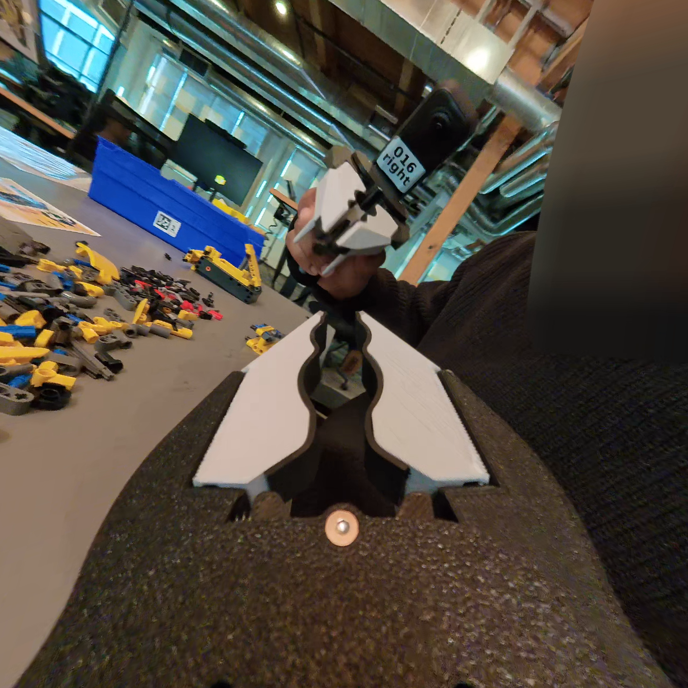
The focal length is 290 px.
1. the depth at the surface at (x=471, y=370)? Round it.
Depth: 26 centimeters.
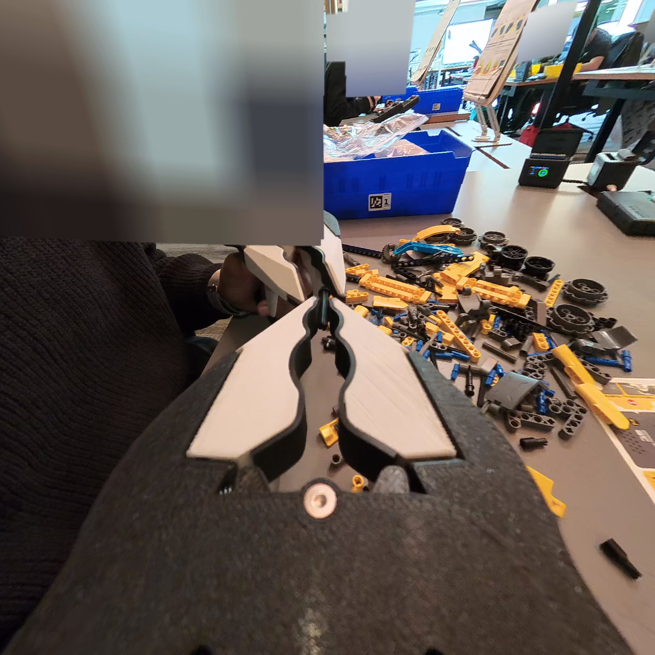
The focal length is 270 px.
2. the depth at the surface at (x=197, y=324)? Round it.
Depth: 38 centimeters.
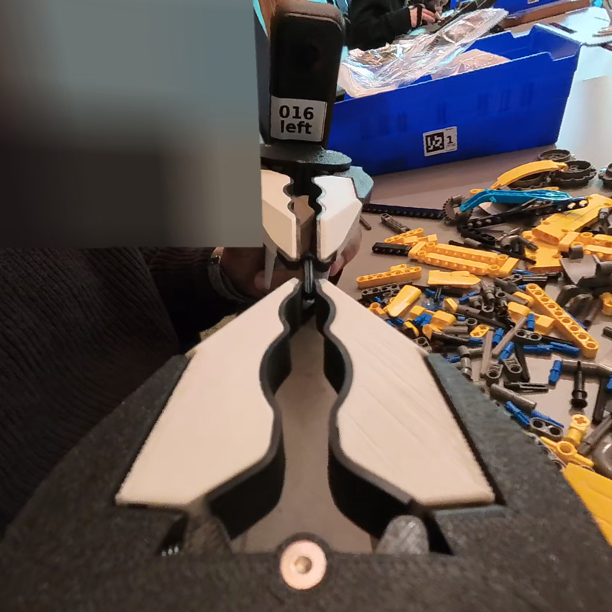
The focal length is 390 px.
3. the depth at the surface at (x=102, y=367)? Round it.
Depth: 28 centimeters.
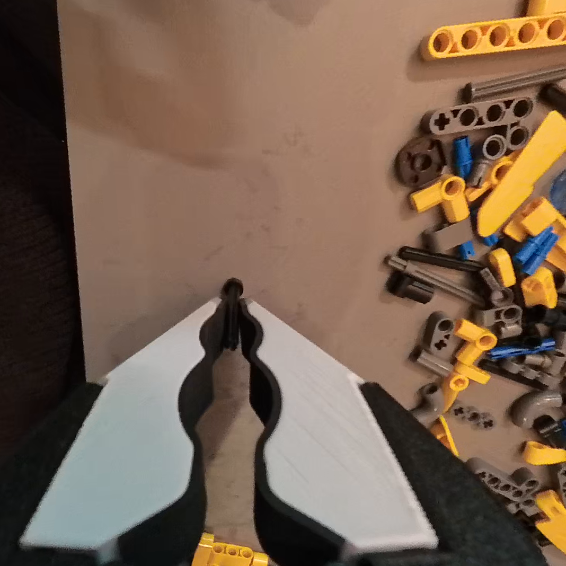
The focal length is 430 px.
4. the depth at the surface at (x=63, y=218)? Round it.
Depth: 21 centimeters.
